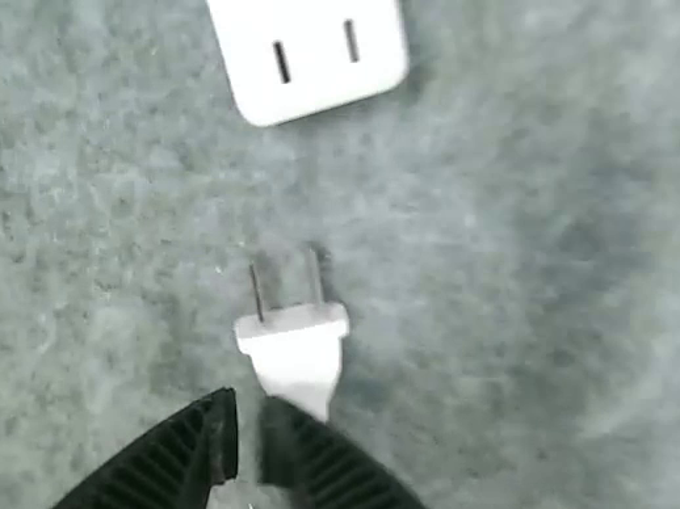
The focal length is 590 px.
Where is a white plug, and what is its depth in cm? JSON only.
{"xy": [293, 339], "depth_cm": 13.1}
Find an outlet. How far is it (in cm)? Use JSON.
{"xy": [306, 54], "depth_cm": 9.9}
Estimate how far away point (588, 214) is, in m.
0.133
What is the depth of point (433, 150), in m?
0.126
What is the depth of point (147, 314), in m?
0.134
